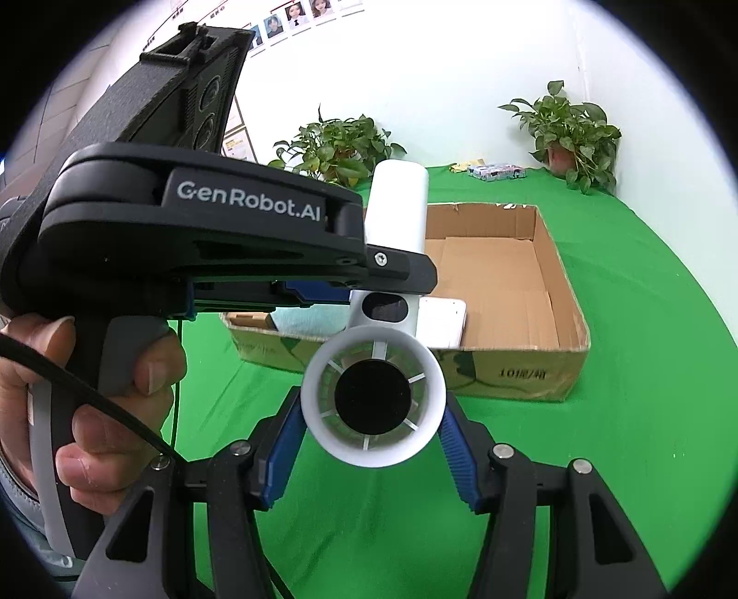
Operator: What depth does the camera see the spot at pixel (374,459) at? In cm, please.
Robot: 10.3
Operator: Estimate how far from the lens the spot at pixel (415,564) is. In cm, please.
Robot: 17.4
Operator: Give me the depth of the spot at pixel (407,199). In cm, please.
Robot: 16.0
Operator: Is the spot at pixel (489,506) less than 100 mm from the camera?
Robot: Yes.
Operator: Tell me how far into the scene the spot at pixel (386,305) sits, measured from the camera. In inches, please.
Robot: 5.1
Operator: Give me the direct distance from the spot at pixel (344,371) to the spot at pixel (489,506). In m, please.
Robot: 0.073
